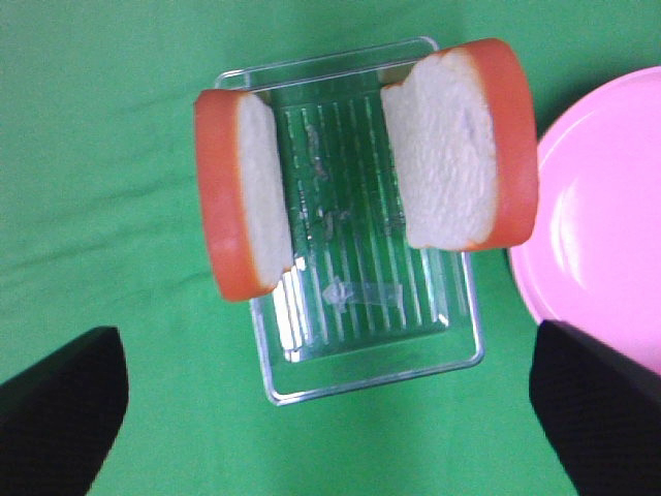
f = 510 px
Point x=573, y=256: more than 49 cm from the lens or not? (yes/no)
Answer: no
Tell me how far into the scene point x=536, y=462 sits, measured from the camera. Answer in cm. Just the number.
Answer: 36.7
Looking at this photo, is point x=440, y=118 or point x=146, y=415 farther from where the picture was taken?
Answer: point x=146, y=415
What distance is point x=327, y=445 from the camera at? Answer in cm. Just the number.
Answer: 36.2
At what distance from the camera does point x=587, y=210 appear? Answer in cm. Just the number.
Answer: 35.3
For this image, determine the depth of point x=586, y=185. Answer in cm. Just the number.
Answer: 35.1
